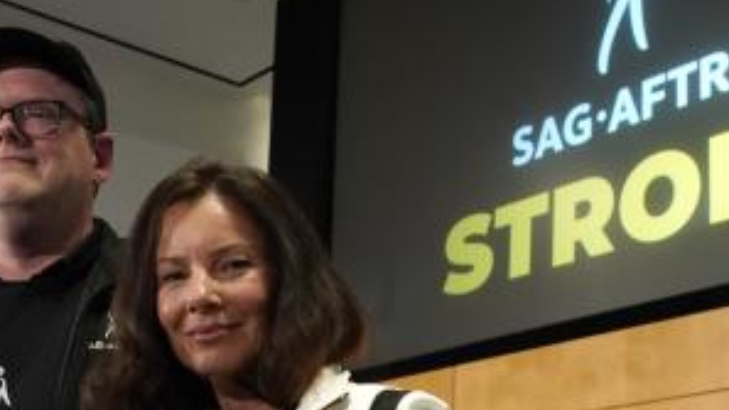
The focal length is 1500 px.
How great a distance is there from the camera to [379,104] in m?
5.62

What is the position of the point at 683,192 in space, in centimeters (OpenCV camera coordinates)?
(90, -3, 432)

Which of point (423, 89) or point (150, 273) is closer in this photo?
point (150, 273)

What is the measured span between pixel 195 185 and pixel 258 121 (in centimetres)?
666

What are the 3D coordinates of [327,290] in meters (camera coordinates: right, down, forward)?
(-0.04, 0.08, 1.44)

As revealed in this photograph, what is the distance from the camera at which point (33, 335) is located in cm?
173

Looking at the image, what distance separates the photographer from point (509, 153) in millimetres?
4968

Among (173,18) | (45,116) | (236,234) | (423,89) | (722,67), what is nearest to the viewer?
(236,234)

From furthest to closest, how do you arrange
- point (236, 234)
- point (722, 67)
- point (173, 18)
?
point (173, 18)
point (722, 67)
point (236, 234)

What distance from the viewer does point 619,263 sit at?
14.6 ft

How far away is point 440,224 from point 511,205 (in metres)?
0.34

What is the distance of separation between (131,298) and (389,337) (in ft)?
12.3

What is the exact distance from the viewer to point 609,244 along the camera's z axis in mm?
4493

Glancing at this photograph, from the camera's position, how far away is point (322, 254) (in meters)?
1.46

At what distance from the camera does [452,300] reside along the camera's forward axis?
500cm

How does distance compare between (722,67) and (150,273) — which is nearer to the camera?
(150,273)

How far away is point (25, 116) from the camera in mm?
1760

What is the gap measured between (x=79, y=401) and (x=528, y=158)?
11.1ft

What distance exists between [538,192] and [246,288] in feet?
11.3

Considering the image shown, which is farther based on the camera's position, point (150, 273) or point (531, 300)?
point (531, 300)

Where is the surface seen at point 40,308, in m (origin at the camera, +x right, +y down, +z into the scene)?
(-0.39, 0.12, 1.76)

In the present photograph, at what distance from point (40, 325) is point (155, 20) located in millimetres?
5778

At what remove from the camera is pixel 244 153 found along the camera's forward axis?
8.11 metres
